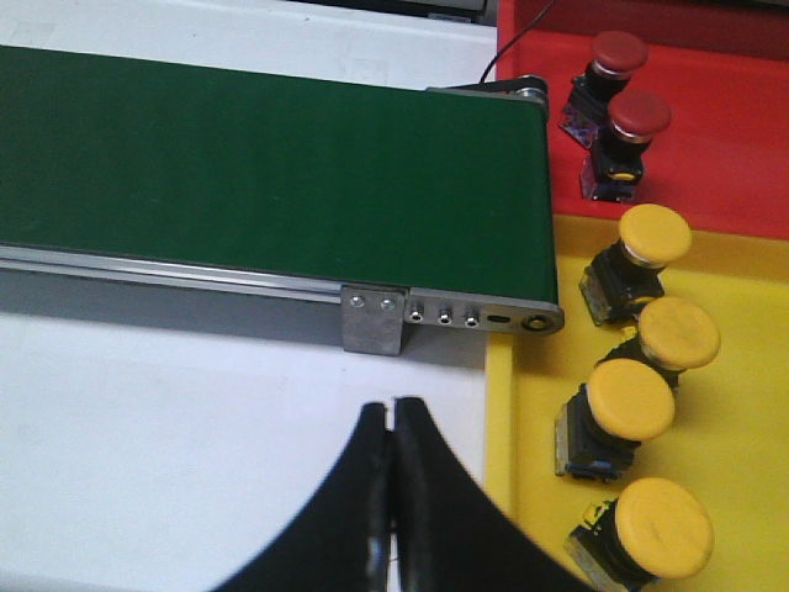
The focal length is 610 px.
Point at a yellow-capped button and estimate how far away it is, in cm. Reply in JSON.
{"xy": [663, 527], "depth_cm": 24.1}
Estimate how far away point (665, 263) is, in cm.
32.0
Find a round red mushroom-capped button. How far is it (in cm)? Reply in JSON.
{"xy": [618, 49], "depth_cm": 41.0}
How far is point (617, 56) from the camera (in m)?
0.407
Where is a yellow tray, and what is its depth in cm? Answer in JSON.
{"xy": [724, 449], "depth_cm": 33.9}
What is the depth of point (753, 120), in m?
0.494
